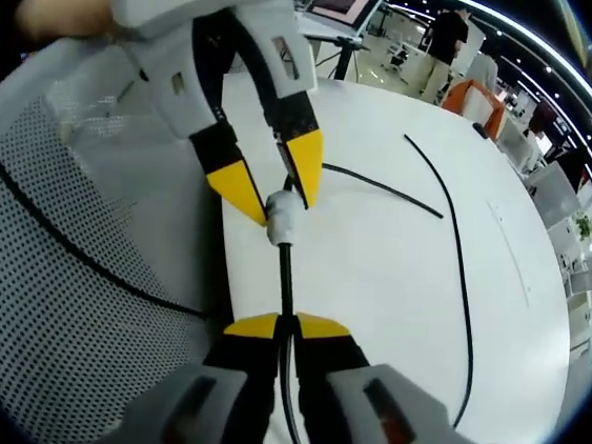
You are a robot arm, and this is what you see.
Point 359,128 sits 39.3 cm from the camera.
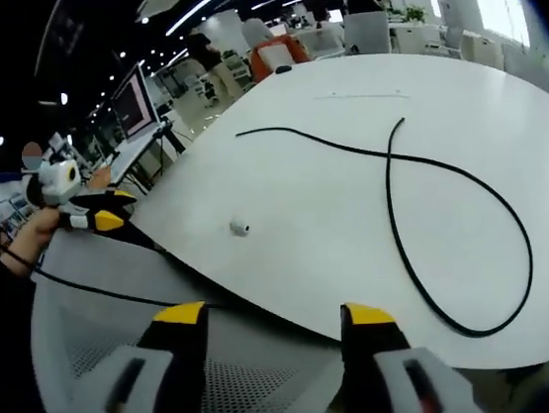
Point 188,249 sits 36.3 cm from the camera.
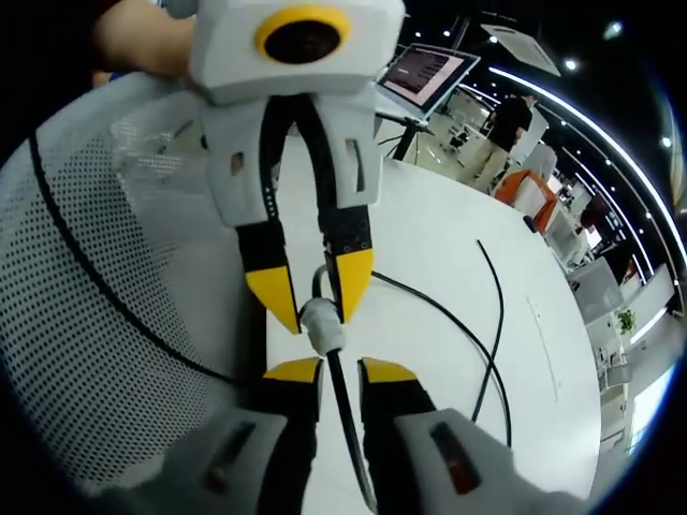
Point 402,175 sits 53.8 cm from the camera.
